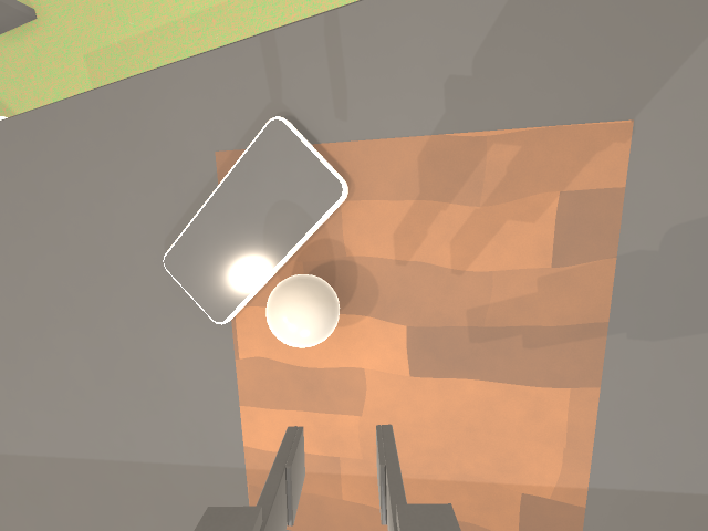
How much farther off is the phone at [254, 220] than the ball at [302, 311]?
~3.9 cm
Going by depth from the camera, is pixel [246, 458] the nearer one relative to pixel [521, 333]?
no
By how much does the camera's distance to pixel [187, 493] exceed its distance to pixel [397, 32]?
~11.2 cm
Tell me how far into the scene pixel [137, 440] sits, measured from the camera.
~30.8 cm
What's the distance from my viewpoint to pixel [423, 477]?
~24.2 cm
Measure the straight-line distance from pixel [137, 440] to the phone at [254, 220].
~26.0 cm
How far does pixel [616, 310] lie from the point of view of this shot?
~19.2 cm
